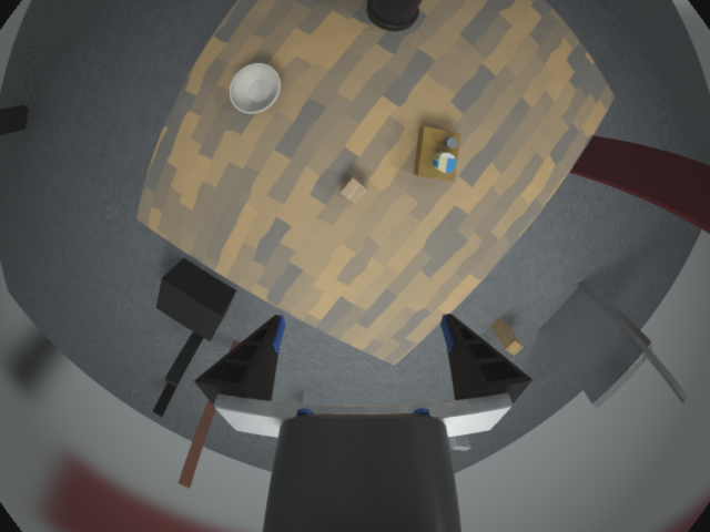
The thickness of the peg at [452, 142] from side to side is 1.9 cm.
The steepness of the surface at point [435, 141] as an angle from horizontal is 0°.
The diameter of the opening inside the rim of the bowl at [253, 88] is 8.5 cm.
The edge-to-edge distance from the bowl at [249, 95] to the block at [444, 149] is 24.3 cm.
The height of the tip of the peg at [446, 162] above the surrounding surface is 2.5 cm.
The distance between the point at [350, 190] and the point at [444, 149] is 17.6 cm.
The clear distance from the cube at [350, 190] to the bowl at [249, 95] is 18.7 cm.
